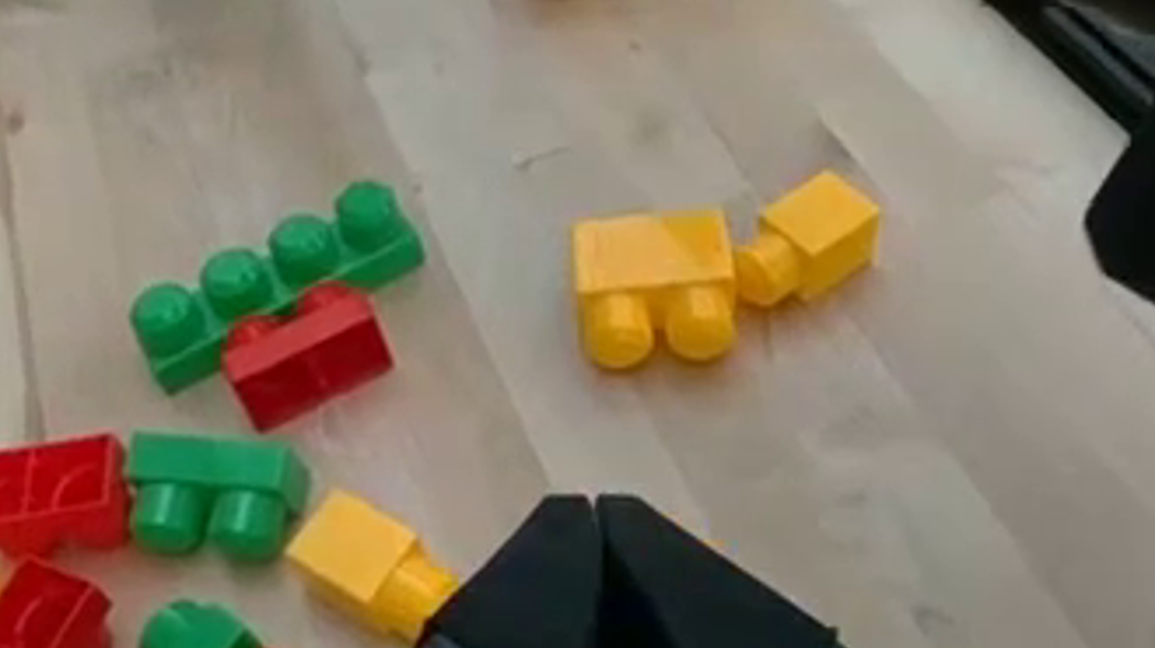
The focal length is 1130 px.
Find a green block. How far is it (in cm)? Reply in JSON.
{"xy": [358, 253], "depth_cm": 48.7}
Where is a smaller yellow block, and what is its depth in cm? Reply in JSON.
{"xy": [810, 253], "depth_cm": 44.3}
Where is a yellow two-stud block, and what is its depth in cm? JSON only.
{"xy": [652, 260], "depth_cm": 44.9}
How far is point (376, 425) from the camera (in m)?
0.460
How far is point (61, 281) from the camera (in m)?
0.530
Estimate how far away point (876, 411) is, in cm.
43.3
